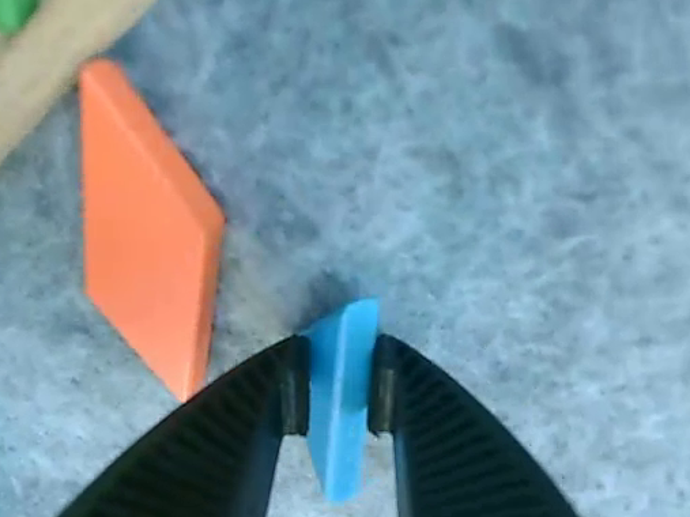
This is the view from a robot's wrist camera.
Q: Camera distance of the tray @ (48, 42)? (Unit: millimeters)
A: 101 mm.
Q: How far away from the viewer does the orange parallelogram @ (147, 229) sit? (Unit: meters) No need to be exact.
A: 0.11 m.
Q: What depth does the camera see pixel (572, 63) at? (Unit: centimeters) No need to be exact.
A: 10 cm.
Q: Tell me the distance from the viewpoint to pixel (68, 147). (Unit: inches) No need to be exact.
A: 5 in.
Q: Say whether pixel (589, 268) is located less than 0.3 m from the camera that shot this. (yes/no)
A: Yes.
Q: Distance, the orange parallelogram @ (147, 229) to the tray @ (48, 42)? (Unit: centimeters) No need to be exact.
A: 3 cm.
